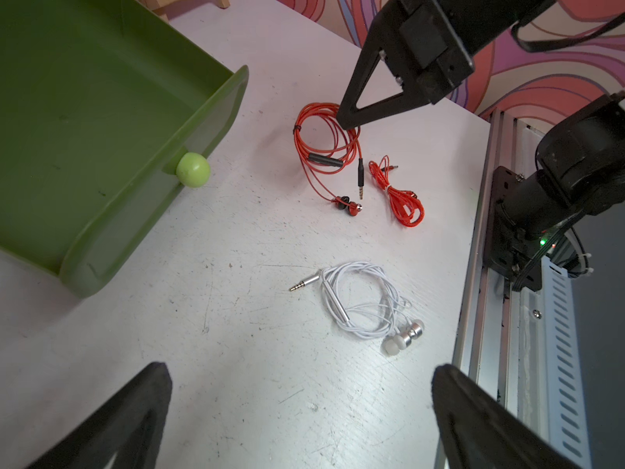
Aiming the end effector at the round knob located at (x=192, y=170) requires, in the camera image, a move up.
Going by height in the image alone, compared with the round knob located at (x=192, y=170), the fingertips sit lower.
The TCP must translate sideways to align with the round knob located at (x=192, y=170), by 8.0cm left.
